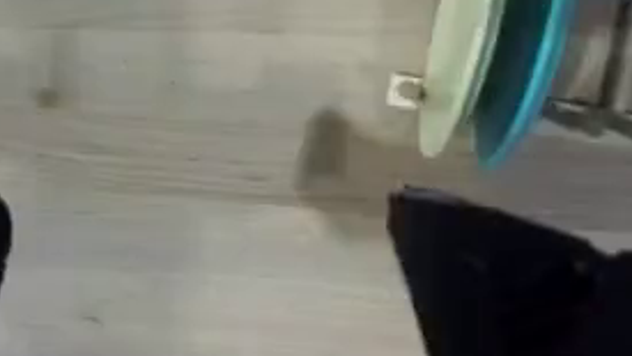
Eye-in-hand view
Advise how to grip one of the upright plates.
Pinch it gently across its rim
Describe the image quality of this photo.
The photo is blurry and low in detail.
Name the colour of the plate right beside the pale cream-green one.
Blue
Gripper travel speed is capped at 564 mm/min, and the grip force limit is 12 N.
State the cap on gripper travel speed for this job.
564 mm/min
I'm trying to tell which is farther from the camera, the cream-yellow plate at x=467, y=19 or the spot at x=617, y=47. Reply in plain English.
Farther: the spot at x=617, y=47
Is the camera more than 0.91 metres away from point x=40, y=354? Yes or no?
no
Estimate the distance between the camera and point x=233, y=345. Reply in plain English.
That's 0.461 metres.
